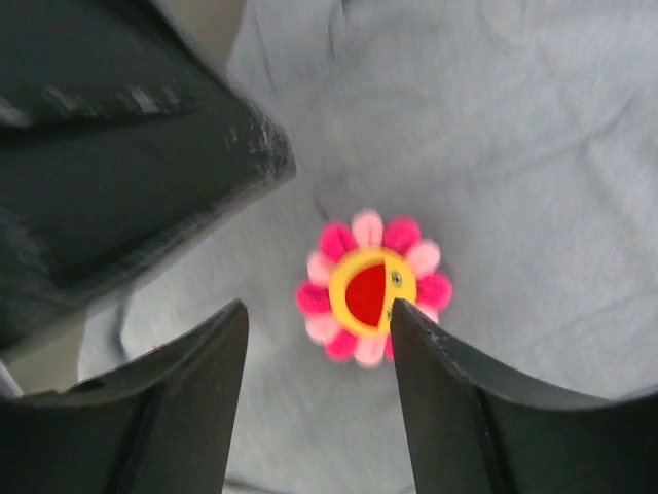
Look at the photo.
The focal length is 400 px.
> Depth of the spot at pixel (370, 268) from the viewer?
7.1 in, roughly.
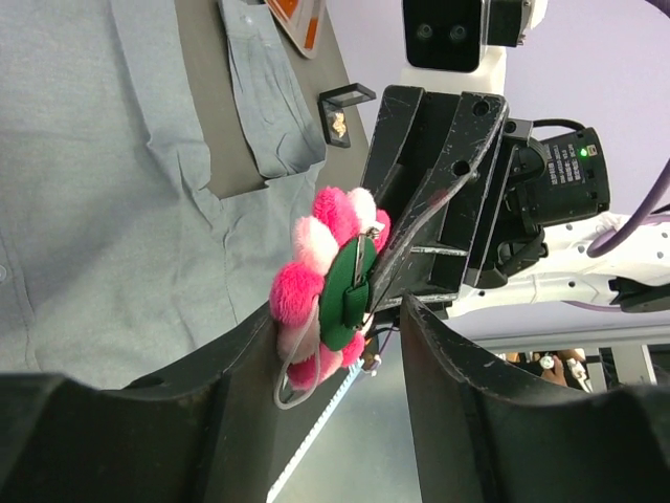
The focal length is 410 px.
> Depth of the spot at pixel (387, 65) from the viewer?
29.9 in, roughly.
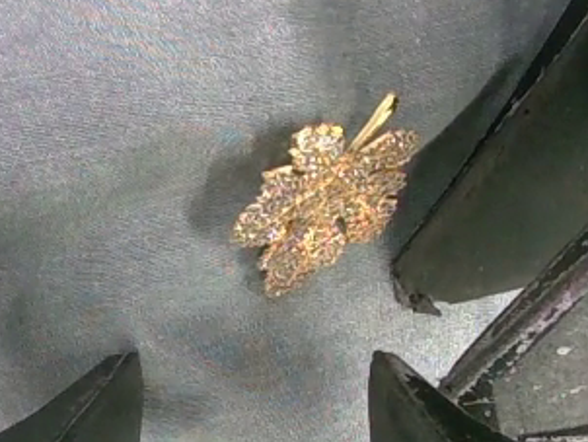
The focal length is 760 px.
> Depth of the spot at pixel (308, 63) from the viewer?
6.0 in, roughly.
